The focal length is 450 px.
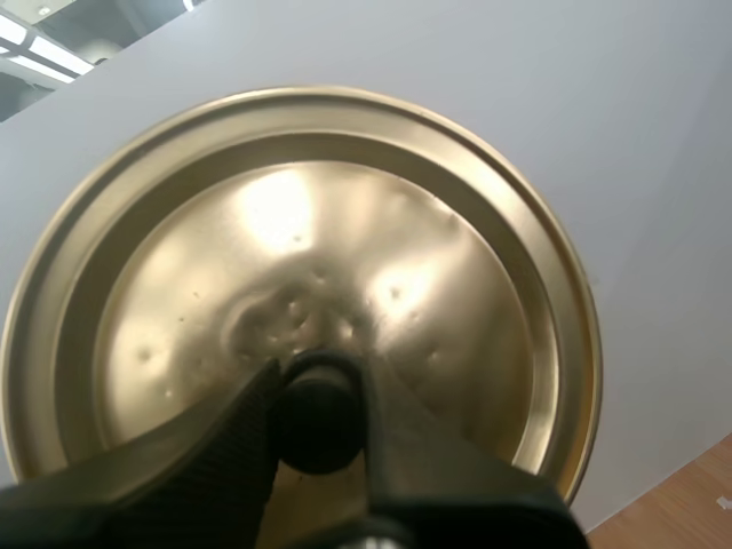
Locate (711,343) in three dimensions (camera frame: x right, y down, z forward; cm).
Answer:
(44.1, 9.2, 57.4)

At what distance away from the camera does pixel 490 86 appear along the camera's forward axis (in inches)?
17.06

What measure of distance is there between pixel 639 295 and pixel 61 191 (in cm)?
61.6

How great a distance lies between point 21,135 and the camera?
0.376 m

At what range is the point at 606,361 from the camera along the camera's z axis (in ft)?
1.787

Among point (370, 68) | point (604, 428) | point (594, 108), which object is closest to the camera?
point (370, 68)

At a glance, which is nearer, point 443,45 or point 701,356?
point 443,45

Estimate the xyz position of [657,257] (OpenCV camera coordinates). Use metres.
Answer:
(0.336, -0.018, 0.523)

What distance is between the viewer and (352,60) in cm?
40.2

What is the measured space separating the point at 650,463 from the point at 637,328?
21.0cm

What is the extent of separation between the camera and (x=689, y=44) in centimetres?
47.0

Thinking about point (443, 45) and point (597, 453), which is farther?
point (597, 453)

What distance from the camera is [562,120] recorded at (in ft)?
1.499

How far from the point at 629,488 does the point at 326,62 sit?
2.172ft

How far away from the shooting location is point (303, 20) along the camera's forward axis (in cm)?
38.9

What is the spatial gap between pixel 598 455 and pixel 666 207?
32.7 cm

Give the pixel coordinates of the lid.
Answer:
(310, 219)

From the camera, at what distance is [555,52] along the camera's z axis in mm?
440
